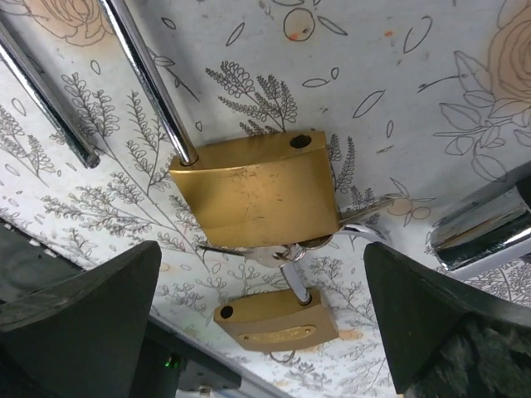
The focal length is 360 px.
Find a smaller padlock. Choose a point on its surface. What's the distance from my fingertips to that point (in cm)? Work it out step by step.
Where the fingertips would meet: pixel (261, 247), depth ≈ 14.9 cm
Smaller padlock: pixel (276, 318), depth ≈ 20.8 cm
Forward = object depth − fingertip depth = 20.8 − 14.9 = 5.9 cm
Right of the fingertips ≈ 0.8 cm
Down from the fingertips ≈ 4.9 cm
Straight-line distance = √(forward² + right² + down²) = √(5.9² + 0.8² + 4.9²) = 7.7 cm
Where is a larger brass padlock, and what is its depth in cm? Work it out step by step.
Pixel: (257, 186)
Edge pixels: (187, 204), (333, 182)
Size in the image = √((333 − 187)² + (204 − 182)²) = 148 px
Actual size ≈ 5.6 cm
Distance from the camera = focal length × actual size ÷ size in the image = 360 × 5.6 ÷ 148 = 13.6 cm
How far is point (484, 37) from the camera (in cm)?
10.1
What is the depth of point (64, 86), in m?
0.119
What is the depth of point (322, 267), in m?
0.194
